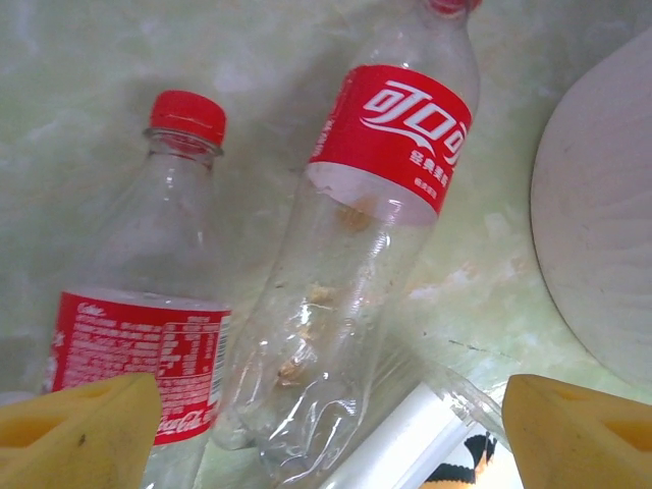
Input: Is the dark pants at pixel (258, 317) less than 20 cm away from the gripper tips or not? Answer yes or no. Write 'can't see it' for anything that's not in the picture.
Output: can't see it
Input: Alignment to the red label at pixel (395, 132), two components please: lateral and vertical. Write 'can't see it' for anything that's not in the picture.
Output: 2.4 cm right and 3.5 cm up, then it's aligned.
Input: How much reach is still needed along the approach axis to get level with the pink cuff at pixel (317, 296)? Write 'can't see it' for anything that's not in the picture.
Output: can't see it
